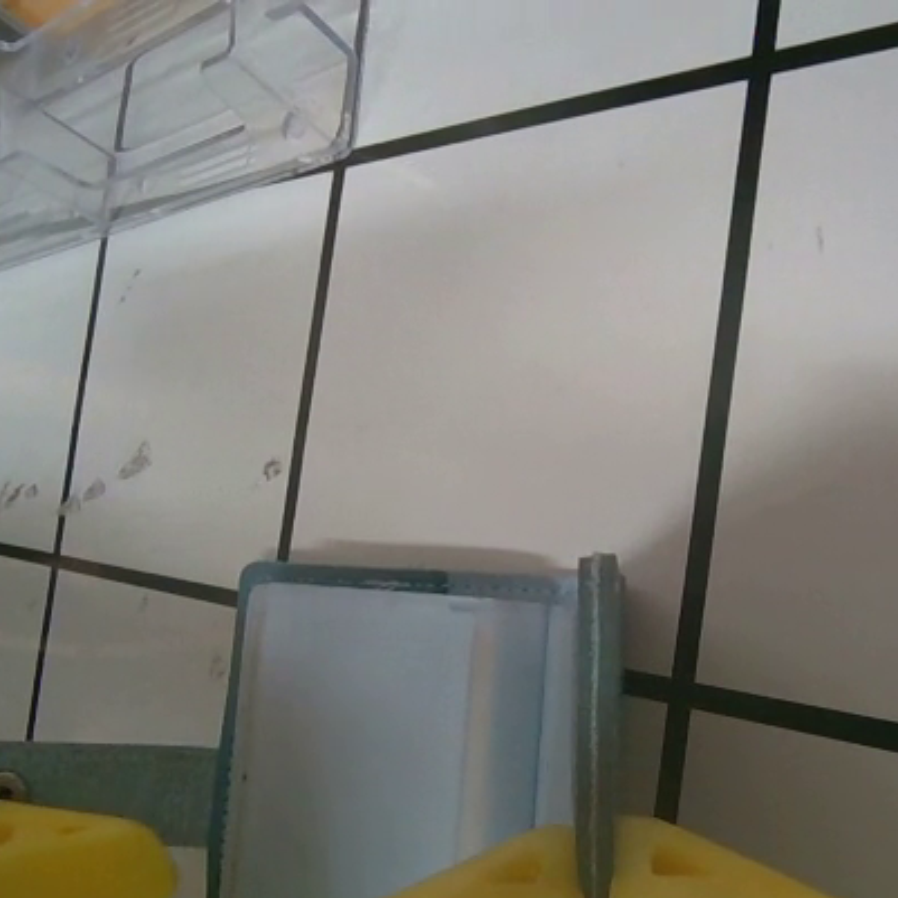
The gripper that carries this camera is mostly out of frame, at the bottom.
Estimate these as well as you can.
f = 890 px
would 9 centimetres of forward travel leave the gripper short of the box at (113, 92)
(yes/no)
Yes.

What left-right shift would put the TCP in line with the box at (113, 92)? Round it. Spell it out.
Left: fourteen centimetres.

